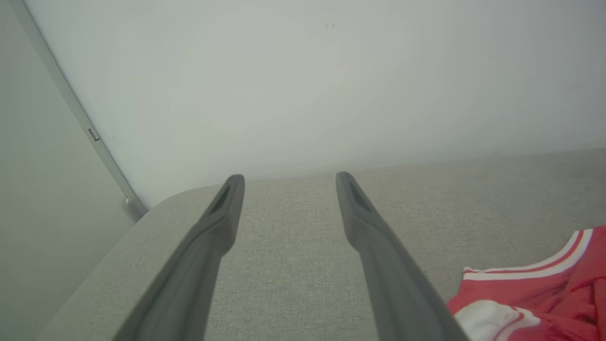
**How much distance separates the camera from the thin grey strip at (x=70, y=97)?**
21.9 in

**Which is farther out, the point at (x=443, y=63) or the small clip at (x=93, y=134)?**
The small clip at (x=93, y=134)

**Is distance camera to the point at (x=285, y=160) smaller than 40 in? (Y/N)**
Y

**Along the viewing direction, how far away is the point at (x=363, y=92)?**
20.8 in

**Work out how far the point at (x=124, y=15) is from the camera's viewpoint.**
19.0 in

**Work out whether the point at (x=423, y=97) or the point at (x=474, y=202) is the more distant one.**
The point at (x=423, y=97)

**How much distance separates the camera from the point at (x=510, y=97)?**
20.1 in

